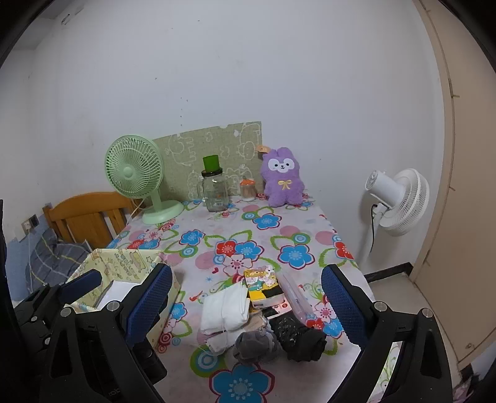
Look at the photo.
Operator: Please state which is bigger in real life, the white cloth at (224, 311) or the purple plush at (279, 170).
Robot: the purple plush
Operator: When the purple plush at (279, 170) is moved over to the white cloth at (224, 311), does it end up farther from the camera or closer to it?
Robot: closer
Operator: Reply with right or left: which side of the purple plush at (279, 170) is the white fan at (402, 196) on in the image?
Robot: right
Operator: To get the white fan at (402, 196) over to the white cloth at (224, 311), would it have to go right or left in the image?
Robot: left
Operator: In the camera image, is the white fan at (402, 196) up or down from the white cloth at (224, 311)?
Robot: up
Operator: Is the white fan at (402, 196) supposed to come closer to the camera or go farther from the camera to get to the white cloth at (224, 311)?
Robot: closer
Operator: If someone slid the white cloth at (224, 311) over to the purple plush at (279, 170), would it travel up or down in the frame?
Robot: up
